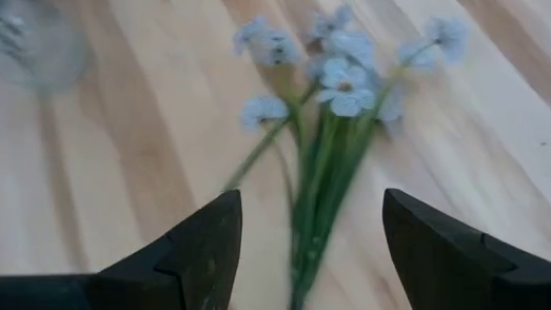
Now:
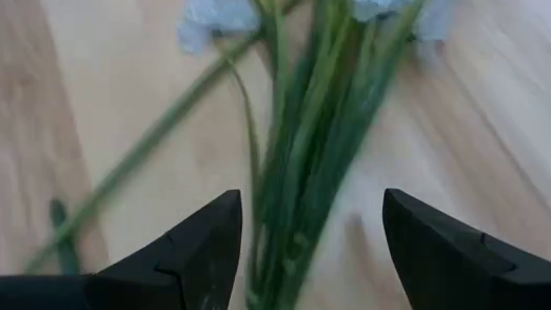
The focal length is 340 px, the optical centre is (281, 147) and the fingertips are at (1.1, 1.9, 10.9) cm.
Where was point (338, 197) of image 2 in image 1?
[338, 216]
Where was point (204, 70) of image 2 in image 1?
[258, 143]
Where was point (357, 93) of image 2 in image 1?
[346, 156]
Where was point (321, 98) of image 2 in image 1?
[325, 160]
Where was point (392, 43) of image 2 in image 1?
[366, 123]
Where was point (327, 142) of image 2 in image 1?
[329, 185]
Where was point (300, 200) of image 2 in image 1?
[316, 219]
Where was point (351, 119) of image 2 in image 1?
[343, 171]
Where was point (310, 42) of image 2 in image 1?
[319, 124]
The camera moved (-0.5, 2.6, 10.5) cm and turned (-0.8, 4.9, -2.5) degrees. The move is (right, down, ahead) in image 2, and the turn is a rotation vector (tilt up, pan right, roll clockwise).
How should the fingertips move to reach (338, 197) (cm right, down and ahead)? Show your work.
In image 1: (338, 216)
Lens distortion: small
Without the rotation = (338, 216) rotated by (0.8, -4.9, 2.5) degrees = (305, 212)
Parallax in x = 305 - 338 = -33 px
Pixels from centre = 305 - 281 = 24 px
Depth = (focal length × move right - pixels from centre × move ahead) / parallax = (340 × (-0.5) - 24 × 10.5) / (-33) = (-170 - 252) / (-33) = -422 / (-33) = 12.8 cm
Right of the camera = (x - centre x) × depth / focal length = (338 - 281) × 12.8 / 340 = 2.1 cm
Down from the camera = (y - centre y) × depth / focal length = (197 - 147) × 12.8 / 340 = 1.9 cm
Offset = (right, down, depth) - fingertips = (2.1, 1.9, 12.8) - (1.1, 1.9, 10.9) = (1.0, 0.0, 1.9) cm
Between the fingers? no
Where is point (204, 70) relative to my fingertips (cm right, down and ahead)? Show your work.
In image 1: (258, 143)
Lens distortion: small
Without the rotation = (258, 143) rotated by (0.8, -4.9, 2.5) degrees = (229, 137)
Parallax in y = 137 - 70 = 67 px
Pixels from centre = 137 - 147 = -10 px
Depth = (focal length × move down - pixels from centre × move ahead) / parallax = (340 × 2.6 - (-10) × 10.5) / 67 = (884 - (-105)) / 67 = 989 / 67 = 14.8 cm
Right of the camera = (x - centre x) × depth / focal length = (204 - 281) × 14.8 / 340 = -3.4 cm
Down from the camera = (y - centre y) × depth / focal length = (70 - 147) × 14.8 / 340 = -3.4 cm
Offset = (right, down, depth) - fingertips = (-3.4, -3.4, 14.8) - (1.1, 1.9, 10.9) = (-4.5, -5.3, 3.9) cm
Between the fingers? no
